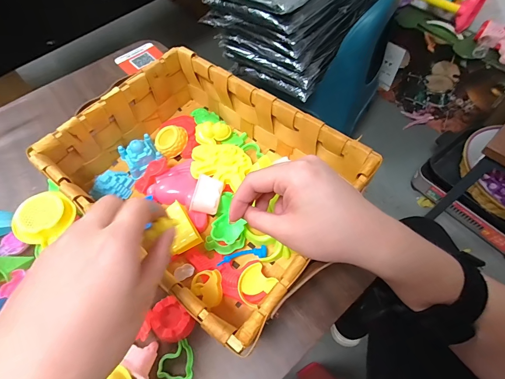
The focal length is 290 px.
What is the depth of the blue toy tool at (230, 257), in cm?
34.2
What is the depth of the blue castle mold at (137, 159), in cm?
41.4
